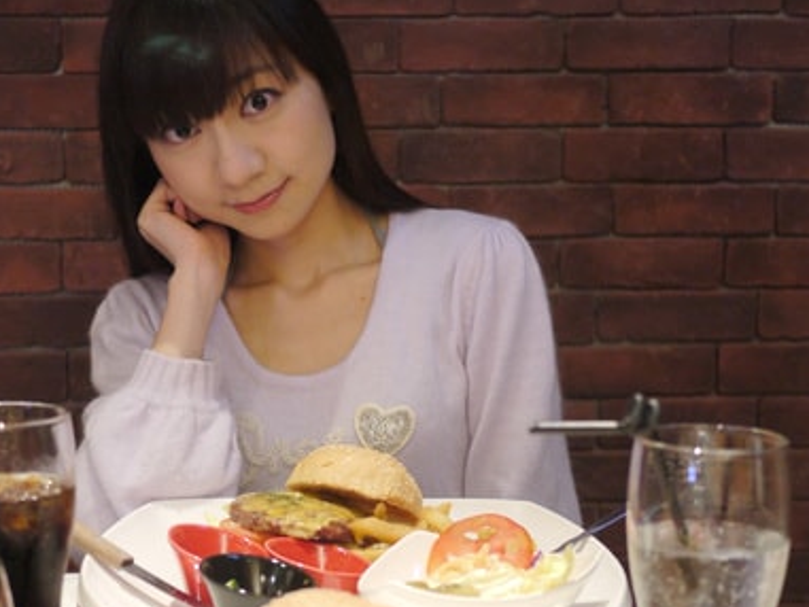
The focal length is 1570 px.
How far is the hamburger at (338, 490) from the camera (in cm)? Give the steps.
Opposite edges: (235, 498), (419, 525)
Real size ≈ 12.5 cm
Size in the image = √((419 - 235)² + (525 - 498)²) = 186 px
Distance from the camera = focal length · real size / size in the image = 1570 · 12.5 / 186 = 105.5 cm
